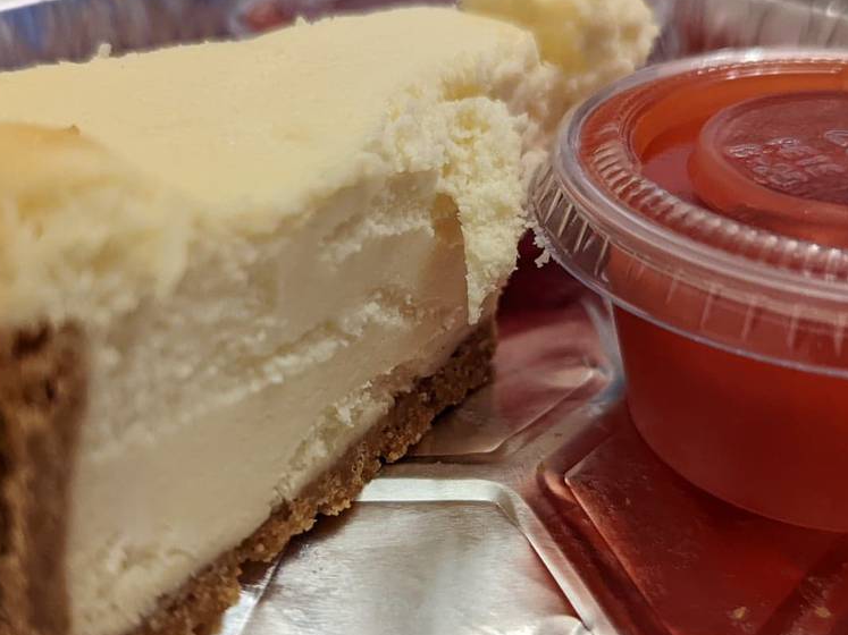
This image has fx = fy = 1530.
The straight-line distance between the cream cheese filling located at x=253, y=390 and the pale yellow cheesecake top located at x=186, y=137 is 2.8 cm.
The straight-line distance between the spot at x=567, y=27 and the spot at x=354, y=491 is 6.9 cm.
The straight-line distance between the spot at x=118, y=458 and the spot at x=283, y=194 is 3.1 cm.
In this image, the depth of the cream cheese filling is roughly 16.5 cm.
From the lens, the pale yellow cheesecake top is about 16.0 cm away.
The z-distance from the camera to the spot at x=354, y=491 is 19.2 cm.
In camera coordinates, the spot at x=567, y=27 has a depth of 20.6 cm.
